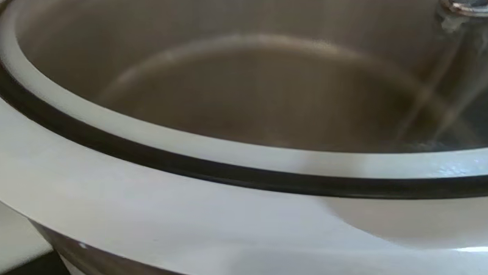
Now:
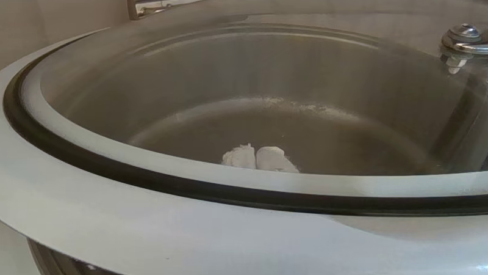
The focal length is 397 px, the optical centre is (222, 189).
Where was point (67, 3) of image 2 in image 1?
out of view
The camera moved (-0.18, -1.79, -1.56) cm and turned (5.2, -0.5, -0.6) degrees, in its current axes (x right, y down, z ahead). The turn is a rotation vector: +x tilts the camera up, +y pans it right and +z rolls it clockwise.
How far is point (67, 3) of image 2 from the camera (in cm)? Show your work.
Same point in image 1: out of view, so can't triangulate
Estimated depth ≈ 34.7 cm
